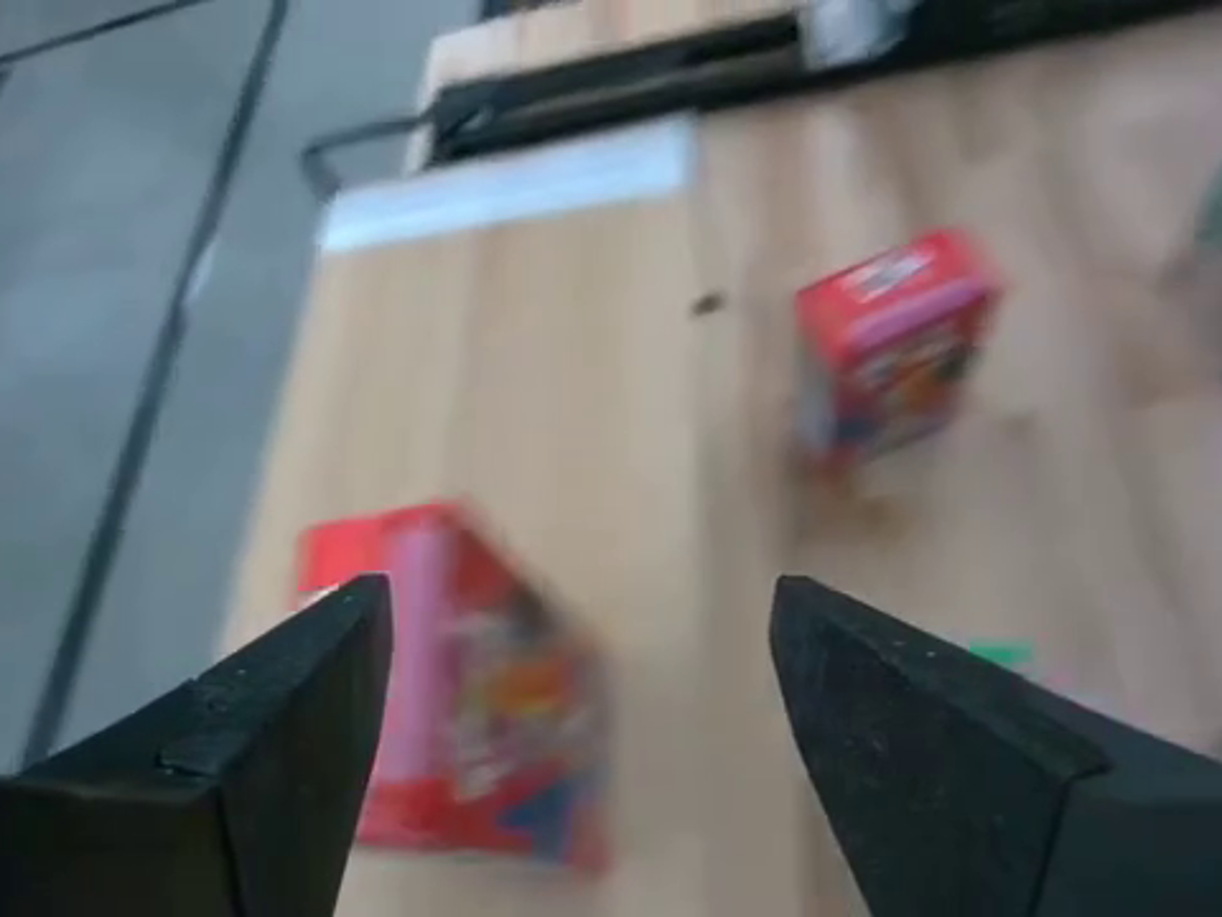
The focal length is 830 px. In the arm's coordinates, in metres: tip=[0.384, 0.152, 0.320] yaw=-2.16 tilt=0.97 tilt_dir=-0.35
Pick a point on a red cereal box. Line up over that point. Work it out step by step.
Red cereal box: pixel (894, 314)
Going straight down, the gripper lands at: (772, 888)
Offset right in the picture ≈ 0.094 m
Offset up in the picture ≈ 0.195 m
Picture right, in the arm's axes = (cos(yaw), sin(yaw)) = (cos(-2.16), sin(-2.16)) = (-0.556, -0.831)
Picture up, in the arm's axes = (-sin(yaw), cos(yaw)) = (0.831, -0.556)
Move = offset right × picture right + offset up × picture up = 0.094 × (-0.556, -0.831) + 0.195 × (0.831, -0.556) = (0.110, -0.187) m
New position = tip + move = (0.384, 0.152) + (0.110, -0.187) = (0.494, -0.035) m
Length of the move = √(0.110² + (-0.187)²) = 0.217 m
Already lined up (within 0.02 m)? 0.217 ≥ 0.02, so no
